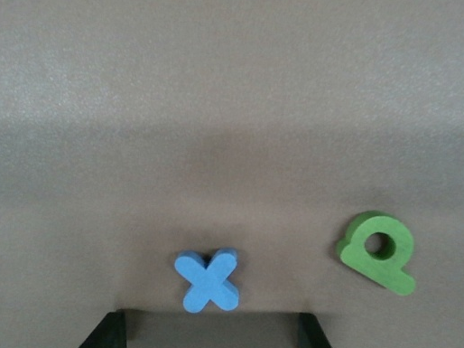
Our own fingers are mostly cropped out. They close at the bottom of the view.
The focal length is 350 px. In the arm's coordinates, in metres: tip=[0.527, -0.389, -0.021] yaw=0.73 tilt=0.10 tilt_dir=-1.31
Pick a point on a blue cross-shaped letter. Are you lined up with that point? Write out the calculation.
Blue cross-shaped letter: pixel (210, 285)
Spot straight below the gripper: (211, 337)
Error right in the image ≈ 0.002 m
Error up in the image ≈ 0.036 m
Image right, in the arm's axes = (cos(yaw), sin(yaw)) = (cos(0.73), sin(0.73)) = (0.745, 0.667)
Image up, in the arm's axes = (-sin(yaw), cos(yaw)) = (-0.667, 0.745)
Move = error right × image right + error up × image up = 0.002 × (0.745, 0.667) + 0.036 × (-0.667, 0.745) = (-0.023, 0.028) m
New position = tip + move = (0.527, -0.389) + (-0.023, 0.028) = (0.504, -0.361) m
Distance to move = √((-0.023)² + 0.028²) = 0.036 m
Lined up (within 0.02 m)? 0.036 ≥ 0.02, so no
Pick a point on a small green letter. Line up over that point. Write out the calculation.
Small green letter: pixel (384, 265)
Spot straight below the gripper: (211, 337)
Error right in the image ≈ 0.068 m
Error up in the image ≈ 0.043 m
Image right, in the arm's axes = (cos(yaw), sin(yaw)) = (cos(0.73), sin(0.73)) = (0.745, 0.667)
Image up, in the arm's axes = (-sin(yaw), cos(yaw)) = (-0.667, 0.745)
Move = error right × image right + error up × image up = 0.068 × (0.745, 0.667) + 0.043 × (-0.667, 0.745) = (0.022, 0.077) m
New position = tip + move = (0.527, -0.389) + (0.022, 0.077) = (0.549, -0.312) m
Distance to move = √(0.022² + 0.077²) = 0.080 m
Lined up before the move (within 0.02 m)? 0.080 ≥ 0.02, so no
